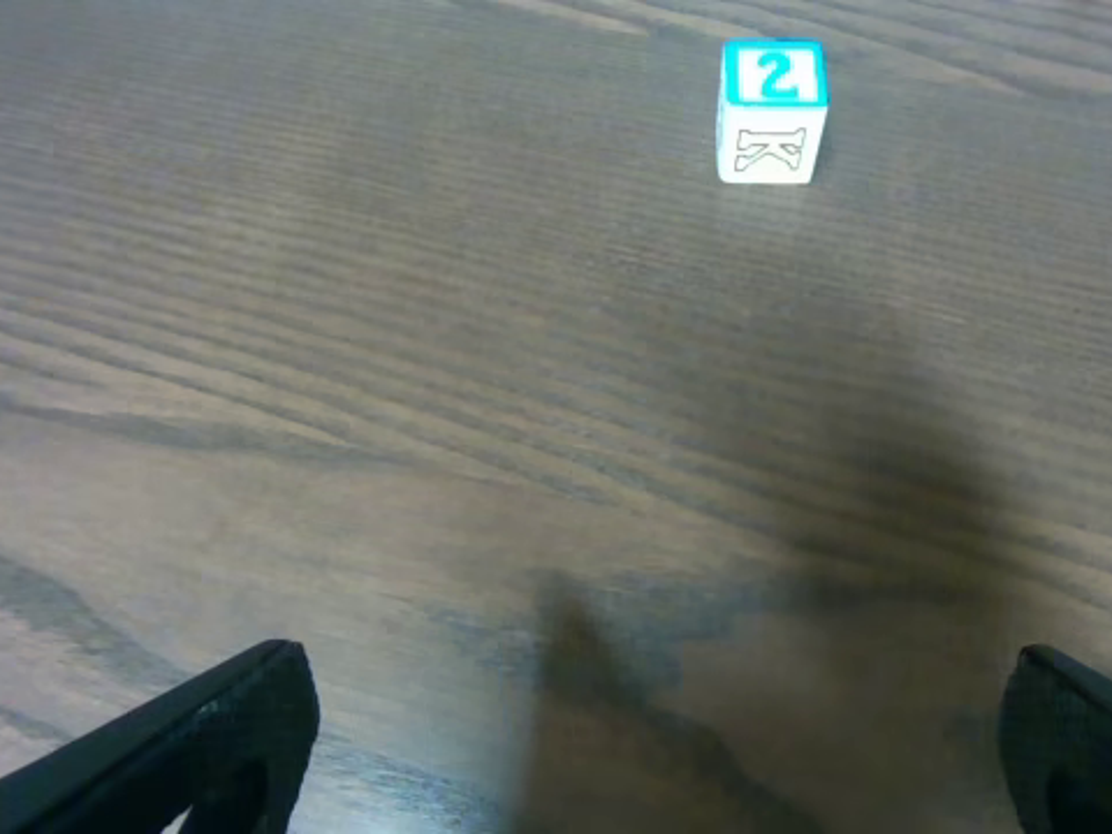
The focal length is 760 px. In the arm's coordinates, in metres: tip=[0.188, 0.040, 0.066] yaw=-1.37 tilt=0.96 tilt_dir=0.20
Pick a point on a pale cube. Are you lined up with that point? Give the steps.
Pale cube: pixel (772, 72)
Spot straight below the gripper: (648, 743)
Offset right in the image ≈ 0.035 m
Offset up in the image ≈ 0.177 m
Image right, in the arm's axes = (cos(yaw), sin(yaw)) = (cos(-1.37), sin(-1.37)) = (0.199, -0.980)
Image up, in the arm's axes = (-sin(yaw), cos(yaw)) = (0.980, 0.199)
Move = offset right × image right + offset up × image up = 0.035 × (0.199, -0.980) + 0.177 × (0.980, 0.199) = (0.180, 0.001) m
Goal = tip + move = (0.188, 0.040) + (0.180, 0.001) = (0.368, 0.041) m
Length of the move = √(0.180² + 0.001²) = 0.180 m
Lined up (within 0.02 m)? 0.180 ≥ 0.02, so no
